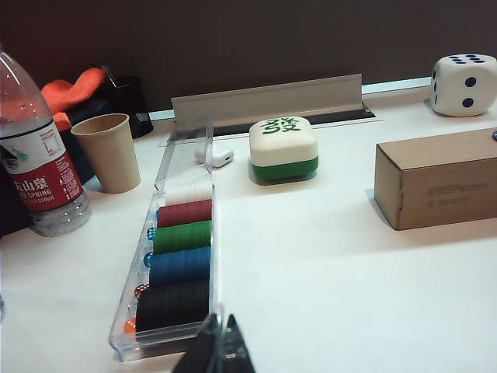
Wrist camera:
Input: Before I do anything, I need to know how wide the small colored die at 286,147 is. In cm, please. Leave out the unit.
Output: 8.3
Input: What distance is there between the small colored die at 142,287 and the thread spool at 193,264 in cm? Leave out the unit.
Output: 5.1
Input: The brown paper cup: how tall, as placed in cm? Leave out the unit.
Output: 9.2
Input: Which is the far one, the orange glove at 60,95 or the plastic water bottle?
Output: orange glove
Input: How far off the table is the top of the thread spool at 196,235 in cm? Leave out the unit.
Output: 4.0
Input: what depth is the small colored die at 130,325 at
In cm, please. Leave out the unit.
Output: 26.4
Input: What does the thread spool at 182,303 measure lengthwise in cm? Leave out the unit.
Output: 5.1
